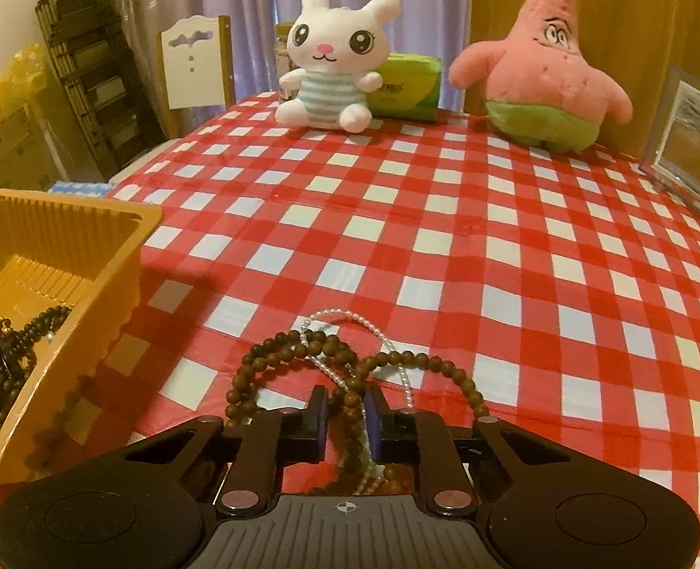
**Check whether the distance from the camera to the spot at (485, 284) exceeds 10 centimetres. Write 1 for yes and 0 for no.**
1

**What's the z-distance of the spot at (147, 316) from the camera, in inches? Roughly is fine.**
9 inches.

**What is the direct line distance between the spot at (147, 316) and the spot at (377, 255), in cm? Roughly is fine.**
17 centimetres.

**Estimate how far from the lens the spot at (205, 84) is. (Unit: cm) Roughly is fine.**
118 centimetres.

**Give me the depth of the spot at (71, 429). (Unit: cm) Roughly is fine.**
16 centimetres.

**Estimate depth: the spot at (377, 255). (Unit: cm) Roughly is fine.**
26 centimetres.

